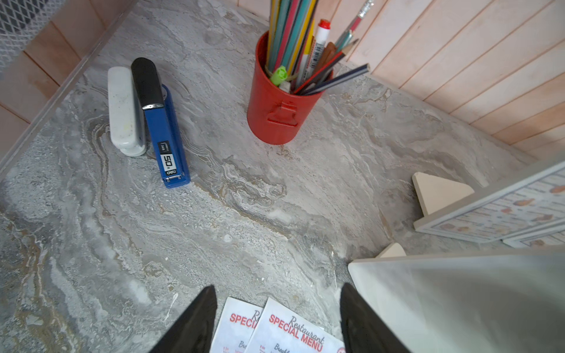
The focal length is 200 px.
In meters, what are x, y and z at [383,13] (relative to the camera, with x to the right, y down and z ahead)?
(0.184, -0.269, 0.341)

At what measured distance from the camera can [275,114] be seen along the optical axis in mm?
244

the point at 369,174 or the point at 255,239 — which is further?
the point at 369,174

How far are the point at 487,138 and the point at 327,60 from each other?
0.50 m

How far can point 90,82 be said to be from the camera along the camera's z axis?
27.9cm

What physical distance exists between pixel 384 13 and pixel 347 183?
282 millimetres

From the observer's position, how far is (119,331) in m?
0.22

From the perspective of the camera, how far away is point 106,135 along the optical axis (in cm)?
26.6

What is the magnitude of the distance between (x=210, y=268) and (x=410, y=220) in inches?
13.36

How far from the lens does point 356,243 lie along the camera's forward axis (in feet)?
1.03

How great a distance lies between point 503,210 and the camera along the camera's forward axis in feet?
0.90

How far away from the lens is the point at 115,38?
30.4 cm

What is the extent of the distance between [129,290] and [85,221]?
0.305ft

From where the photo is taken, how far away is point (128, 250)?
239mm

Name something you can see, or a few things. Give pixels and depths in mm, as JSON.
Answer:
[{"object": "red pencil cup", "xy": [281, 113], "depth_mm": 243}]

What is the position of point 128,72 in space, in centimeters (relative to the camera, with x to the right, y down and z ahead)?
(-19.1, -13.0, 25.3)

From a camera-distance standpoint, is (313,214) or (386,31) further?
(386,31)

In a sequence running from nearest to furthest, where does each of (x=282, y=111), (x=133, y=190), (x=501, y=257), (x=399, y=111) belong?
(x=501, y=257)
(x=282, y=111)
(x=133, y=190)
(x=399, y=111)
